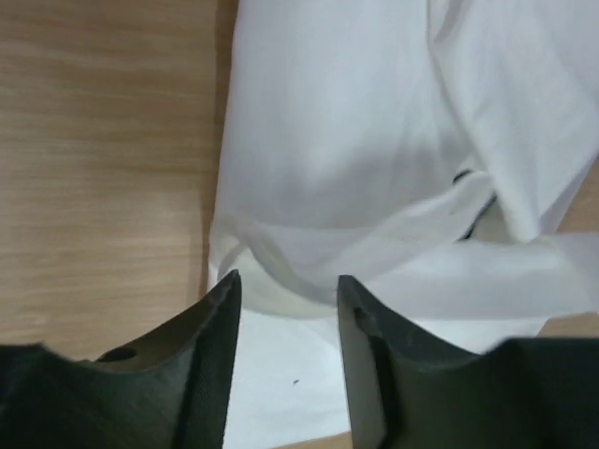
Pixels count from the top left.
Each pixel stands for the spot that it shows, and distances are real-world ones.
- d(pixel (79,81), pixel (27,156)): 34 mm
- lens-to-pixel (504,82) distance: 177 mm
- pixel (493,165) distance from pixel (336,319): 111 mm
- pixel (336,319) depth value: 209 mm
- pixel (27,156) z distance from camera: 141 mm
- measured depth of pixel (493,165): 189 mm
